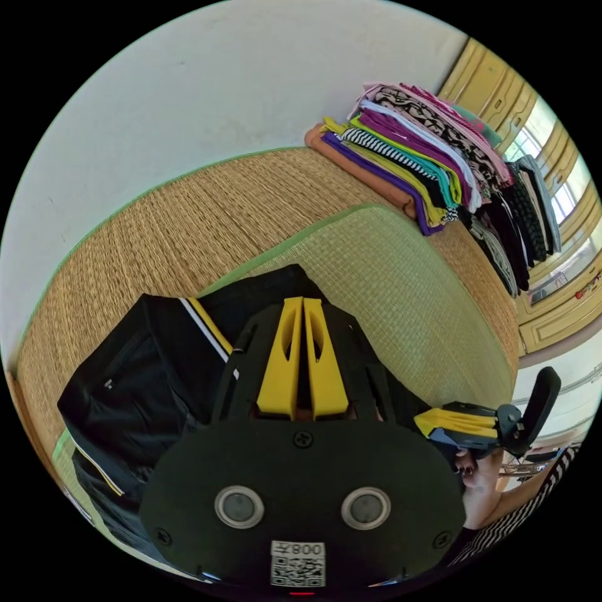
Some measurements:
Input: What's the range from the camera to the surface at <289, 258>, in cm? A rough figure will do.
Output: Depth: 20 cm.
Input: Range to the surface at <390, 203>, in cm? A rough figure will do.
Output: The depth is 32 cm.
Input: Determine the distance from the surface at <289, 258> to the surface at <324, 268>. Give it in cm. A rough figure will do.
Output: I get 4 cm.
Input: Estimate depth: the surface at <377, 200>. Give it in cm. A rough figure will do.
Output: About 31 cm from the camera.
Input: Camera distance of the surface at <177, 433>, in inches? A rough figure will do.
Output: 4 in.
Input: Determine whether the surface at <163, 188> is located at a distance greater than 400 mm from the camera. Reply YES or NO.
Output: NO
